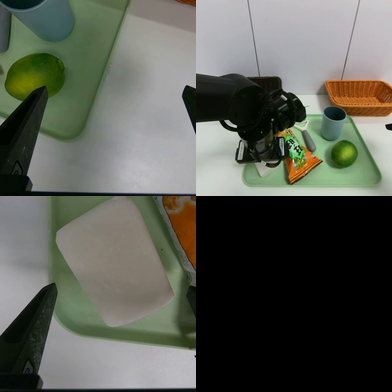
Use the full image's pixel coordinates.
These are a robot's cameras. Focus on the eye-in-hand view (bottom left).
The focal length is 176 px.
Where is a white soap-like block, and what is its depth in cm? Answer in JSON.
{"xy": [113, 261], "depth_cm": 12.1}
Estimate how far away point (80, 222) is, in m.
0.115
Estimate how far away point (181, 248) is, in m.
0.120
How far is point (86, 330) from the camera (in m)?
0.176
